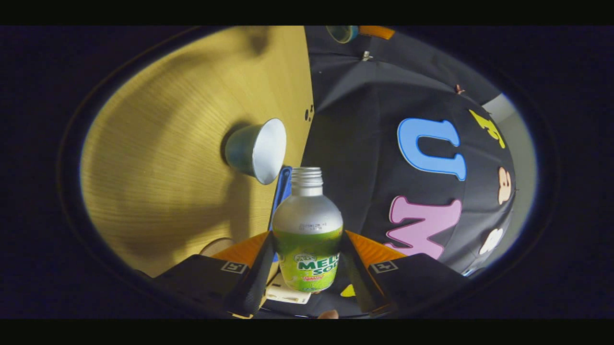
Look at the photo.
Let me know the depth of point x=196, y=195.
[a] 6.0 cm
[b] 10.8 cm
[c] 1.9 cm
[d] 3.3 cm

b

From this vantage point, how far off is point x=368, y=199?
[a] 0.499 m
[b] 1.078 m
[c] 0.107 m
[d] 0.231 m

a

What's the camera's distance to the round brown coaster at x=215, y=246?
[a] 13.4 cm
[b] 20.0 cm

a

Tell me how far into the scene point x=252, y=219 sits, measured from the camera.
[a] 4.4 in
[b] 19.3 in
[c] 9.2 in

c

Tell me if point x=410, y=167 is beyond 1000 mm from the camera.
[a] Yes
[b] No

b

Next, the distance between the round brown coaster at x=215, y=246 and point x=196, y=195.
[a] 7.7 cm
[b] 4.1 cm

a

